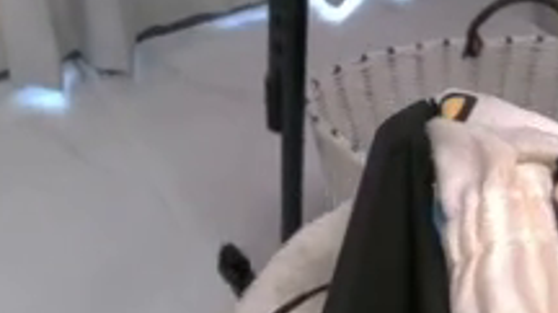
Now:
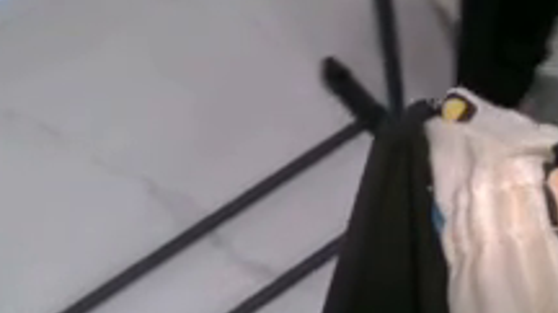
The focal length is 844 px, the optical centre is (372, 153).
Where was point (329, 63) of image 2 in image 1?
[229, 251]
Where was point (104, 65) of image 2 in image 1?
out of view
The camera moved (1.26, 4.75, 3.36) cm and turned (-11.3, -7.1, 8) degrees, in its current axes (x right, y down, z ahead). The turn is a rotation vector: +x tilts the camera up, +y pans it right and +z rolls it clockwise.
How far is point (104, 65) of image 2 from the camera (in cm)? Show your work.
In image 1: out of view, so can't triangulate
Estimated depth: about 136.6 cm
